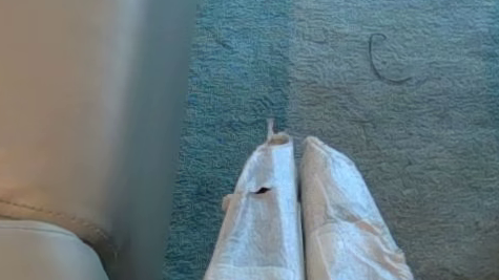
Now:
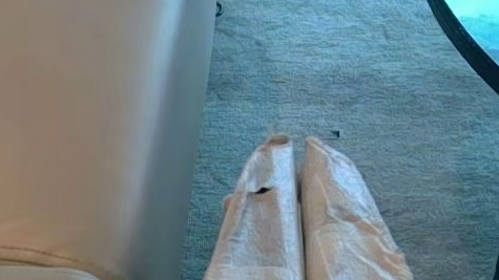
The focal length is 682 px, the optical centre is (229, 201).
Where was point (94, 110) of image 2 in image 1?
[59, 1]
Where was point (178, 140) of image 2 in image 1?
[169, 27]
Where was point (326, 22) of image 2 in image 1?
out of view
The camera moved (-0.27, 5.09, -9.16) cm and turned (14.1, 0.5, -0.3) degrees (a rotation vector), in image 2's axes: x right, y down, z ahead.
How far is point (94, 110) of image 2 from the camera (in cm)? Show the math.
Match in image 1: (59, 1)
Lens distortion: small
Without the rotation = (59, 1) rotated by (-14.1, -0.5, 0.3) degrees = (60, 173)
Disparity in y = 173 - 110 = 63 px
Pixels from centre = 173 - 201 = -28 px
Depth = (focal length * move down - pixels from centre * move ahead) / disparity = (682 * 5.09 - (-28) * (-9.16)) / 63 = (3471.38 - 256.48) / 63 = 3214.9 / 63 = 51.0 cm
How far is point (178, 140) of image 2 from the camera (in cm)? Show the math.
Match in image 1: (169, 27)
Lens distortion: small
Without the rotation = (169, 27) rotated by (-14.1, -0.5, 0.3) degrees = (165, 198)
Disparity in y = 198 - 140 = 58 px
Pixels from centre = 198 - 201 = -3 px
Depth = (focal length * move down - pixels from centre * move ahead) / disparity = (682 * 5.09 - (-3) * (-9.16)) / 58 = (3471.38 - 27.48) / 58 = 3443.9 / 58 = 59.4 cm
